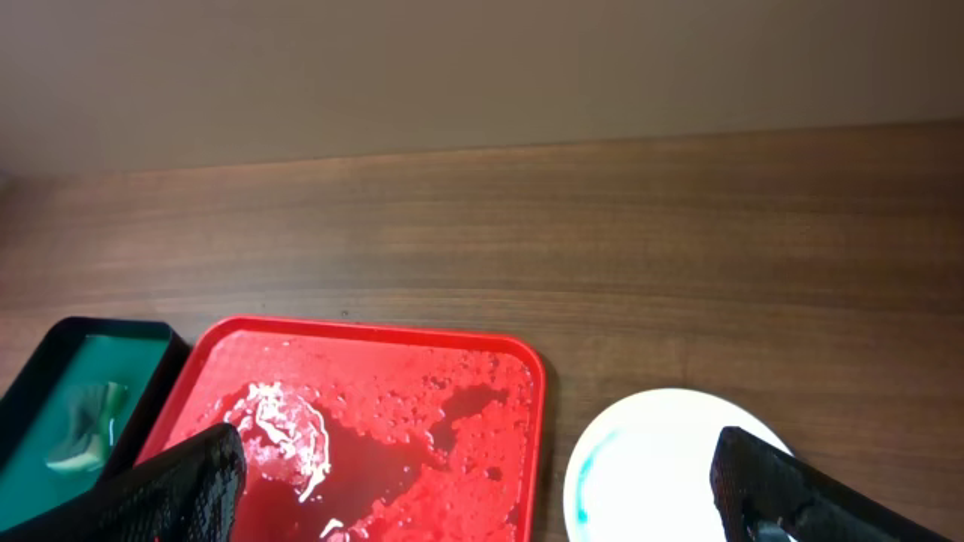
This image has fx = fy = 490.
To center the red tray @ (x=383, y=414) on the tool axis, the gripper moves 9.6 centimeters left and 26.3 centimeters down.
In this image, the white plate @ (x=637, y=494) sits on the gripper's right.
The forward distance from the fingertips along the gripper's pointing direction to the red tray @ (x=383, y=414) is 31.0 centimeters.
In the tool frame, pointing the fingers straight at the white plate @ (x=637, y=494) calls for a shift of 13.1 centimeters right and 26.5 centimeters down.
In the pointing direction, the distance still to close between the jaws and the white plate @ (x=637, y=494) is 21.7 centimeters.
